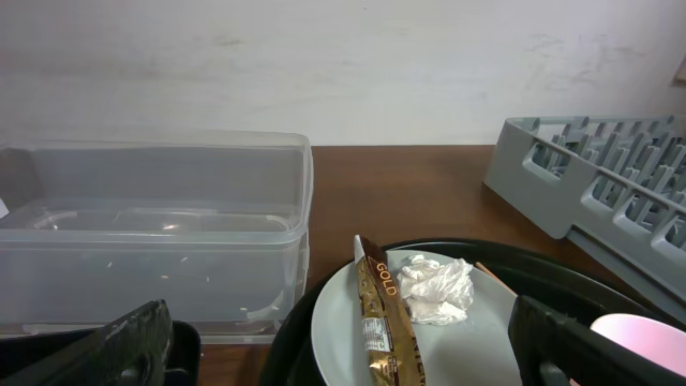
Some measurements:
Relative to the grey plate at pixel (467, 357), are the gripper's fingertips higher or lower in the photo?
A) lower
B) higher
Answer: B
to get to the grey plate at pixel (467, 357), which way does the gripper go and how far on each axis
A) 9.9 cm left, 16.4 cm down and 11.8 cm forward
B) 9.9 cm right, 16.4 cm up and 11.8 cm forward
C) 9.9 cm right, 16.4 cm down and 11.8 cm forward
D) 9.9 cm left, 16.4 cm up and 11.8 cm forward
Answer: C
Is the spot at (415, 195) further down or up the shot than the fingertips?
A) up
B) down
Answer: A
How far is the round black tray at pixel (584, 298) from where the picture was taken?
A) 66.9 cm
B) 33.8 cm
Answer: B
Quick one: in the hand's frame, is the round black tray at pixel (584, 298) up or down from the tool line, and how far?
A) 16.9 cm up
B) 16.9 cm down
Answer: B
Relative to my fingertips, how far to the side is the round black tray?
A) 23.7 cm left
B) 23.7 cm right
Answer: B
